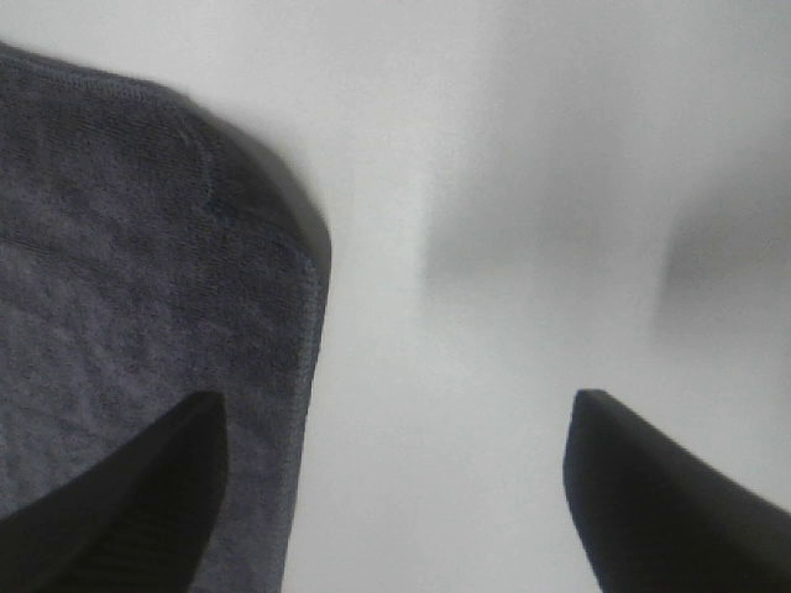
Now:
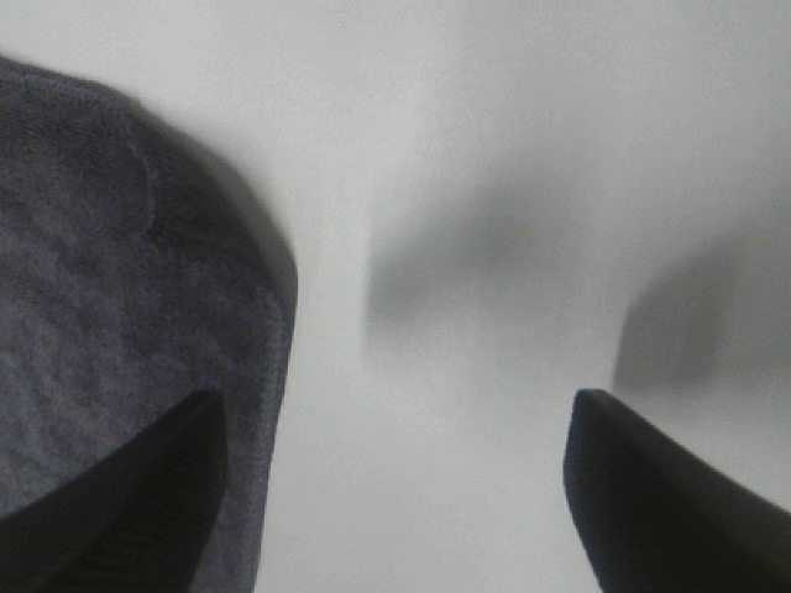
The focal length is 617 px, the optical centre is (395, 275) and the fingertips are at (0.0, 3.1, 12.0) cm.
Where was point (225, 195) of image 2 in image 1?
[268, 177]
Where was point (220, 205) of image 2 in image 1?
[265, 184]
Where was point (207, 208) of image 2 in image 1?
[254, 185]
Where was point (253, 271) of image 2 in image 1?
[295, 239]
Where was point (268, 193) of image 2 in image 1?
[306, 175]
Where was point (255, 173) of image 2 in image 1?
[293, 158]
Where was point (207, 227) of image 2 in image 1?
[255, 201]
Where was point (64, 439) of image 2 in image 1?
[114, 405]
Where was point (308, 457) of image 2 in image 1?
[341, 410]
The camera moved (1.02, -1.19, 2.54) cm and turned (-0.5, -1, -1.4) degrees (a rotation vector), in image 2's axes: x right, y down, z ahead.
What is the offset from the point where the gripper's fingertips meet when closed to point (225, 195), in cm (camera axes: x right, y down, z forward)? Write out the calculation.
In image 1: (268, 177)
Lens distortion: small
Without the rotation = (268, 177) rotated by (0.5, 1, 1.4) degrees = (281, 169)
Disparity in x = 281 - 225 = 56 px
Pixels from centre = 281 - 395 = -114 px
Depth = (focal length · move right - pixels from centre · move ahead) / disparity = (617 · 1.02 - (-114) · 2.54) / 56 = (629.34 - (-289.56)) / 56 = 918.9 / 56 = 16.4 cm
Right of the camera = (x - centre x) · depth / focal length = (225 - 395) · 16.4 / 617 = -4.5 cm
Down from the camera = (y - centre y) · depth / focal length = (195 - 275) · 16.4 / 617 = -2.1 cm
From the fingertips = (right, down, depth) - fingertips = (-4.5, -2.1, 16.4) - (0.0, 3.1, 12.0) = (-4.5, -5.2, 4.4) cm
Would closing now pinch that exact spot? no
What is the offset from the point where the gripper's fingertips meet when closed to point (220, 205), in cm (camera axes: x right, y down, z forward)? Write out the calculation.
In image 1: (265, 184)
Lens distortion: small
Without the rotation = (265, 184) rotated by (0.5, 1, 1.4) degrees = (278, 176)
Disparity in x = 278 - 220 = 58 px
Pixels from centre = 278 - 395 = -117 px
Depth = (focal length · move right - pixels from centre · move ahead) / disparity = (617 · 1.02 - (-117) · 2.54) / 58 = (629.34 - (-297.18)) / 58 = 926.52 / 58 = 16.0 cm
Right of the camera = (x - centre x) · depth / focal length = (220 - 395) · 16.0 / 617 = -4.5 cm
Down from the camera = (y - centre y) · depth / focal length = (205 - 275) · 16.0 / 617 = -1.8 cm
From the fingertips = (right, down, depth) - fingertips = (-4.5, -1.8, 16.0) - (0.0, 3.1, 12.0) = (-4.5, -4.9, 4.0) cm
Would closing now pinch that exact spot? no
